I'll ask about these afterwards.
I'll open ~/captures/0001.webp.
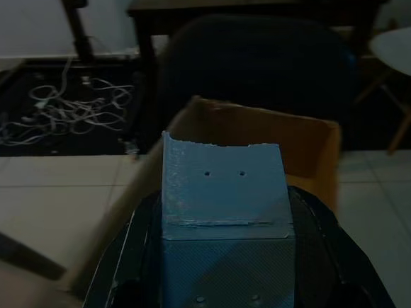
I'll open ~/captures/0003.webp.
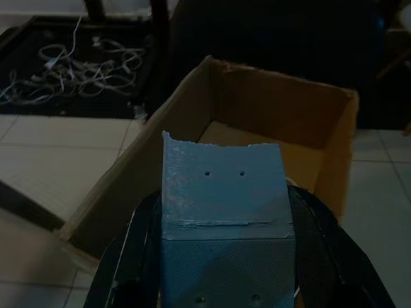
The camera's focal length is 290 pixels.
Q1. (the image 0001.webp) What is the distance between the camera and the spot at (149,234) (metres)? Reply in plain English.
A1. Roughly 0.073 m from the viewpoint.

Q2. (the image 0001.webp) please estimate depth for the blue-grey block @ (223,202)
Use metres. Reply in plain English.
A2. 0.090 m from the camera.

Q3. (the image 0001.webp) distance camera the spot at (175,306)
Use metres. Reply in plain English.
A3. The camera is 0.083 m from the spot at (175,306).

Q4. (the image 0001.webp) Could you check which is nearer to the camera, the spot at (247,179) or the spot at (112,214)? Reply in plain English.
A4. The spot at (247,179), I think.

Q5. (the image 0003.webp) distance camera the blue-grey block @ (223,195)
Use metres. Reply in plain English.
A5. It's roughly 0.092 m from the lens.

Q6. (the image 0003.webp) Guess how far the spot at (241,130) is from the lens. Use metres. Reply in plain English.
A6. 0.728 m from the camera.

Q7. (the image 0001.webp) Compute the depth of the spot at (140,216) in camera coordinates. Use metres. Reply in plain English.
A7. Approximately 0.081 m.

